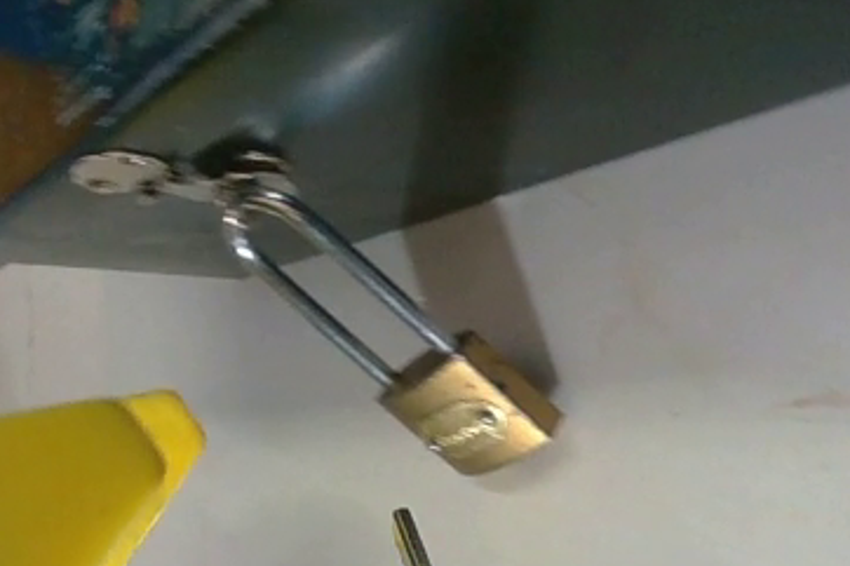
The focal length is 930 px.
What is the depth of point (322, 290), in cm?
25.2
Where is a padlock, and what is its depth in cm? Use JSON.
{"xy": [480, 416], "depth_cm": 17.7}
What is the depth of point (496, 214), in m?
0.198
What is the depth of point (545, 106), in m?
0.139
